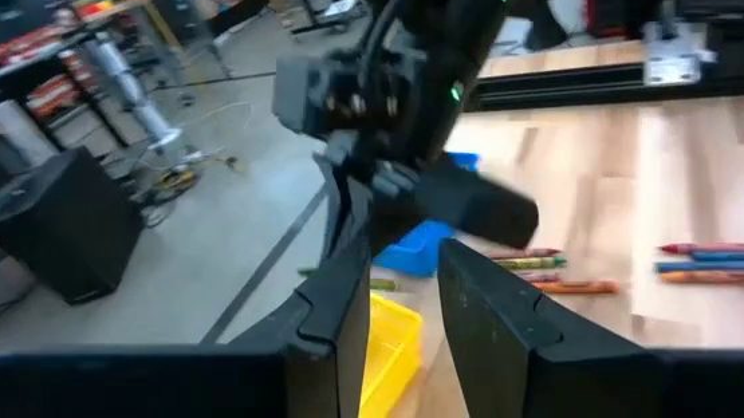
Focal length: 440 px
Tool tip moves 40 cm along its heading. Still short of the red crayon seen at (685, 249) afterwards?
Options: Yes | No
No

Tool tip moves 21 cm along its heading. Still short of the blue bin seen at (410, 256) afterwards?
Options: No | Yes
Yes

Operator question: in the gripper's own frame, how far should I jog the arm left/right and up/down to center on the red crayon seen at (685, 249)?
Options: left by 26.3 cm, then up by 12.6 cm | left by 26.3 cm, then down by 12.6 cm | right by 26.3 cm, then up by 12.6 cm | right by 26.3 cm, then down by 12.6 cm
right by 26.3 cm, then down by 12.6 cm

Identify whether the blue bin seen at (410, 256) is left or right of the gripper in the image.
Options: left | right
right

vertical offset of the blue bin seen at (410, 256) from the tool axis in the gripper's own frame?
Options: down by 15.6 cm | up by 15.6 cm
down by 15.6 cm

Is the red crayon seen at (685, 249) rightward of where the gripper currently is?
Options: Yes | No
Yes

